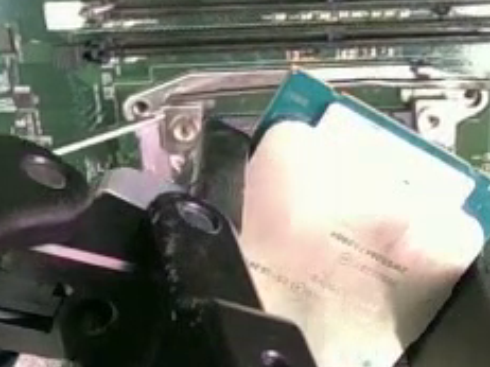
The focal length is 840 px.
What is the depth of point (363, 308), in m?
0.149
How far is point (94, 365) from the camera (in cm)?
10.9
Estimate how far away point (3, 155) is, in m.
0.103
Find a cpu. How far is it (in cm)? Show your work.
Pixel: (368, 249)
Edges: (251, 142), (438, 309)
Apparent span = sqrt((438 - 251)**2 + (309 - 142)**2) = 251 px
Actual span ~ 4.5 cm
Depth = focal length * actual span / apparent span = 840 * 4.5 / 251 = 15.1 cm
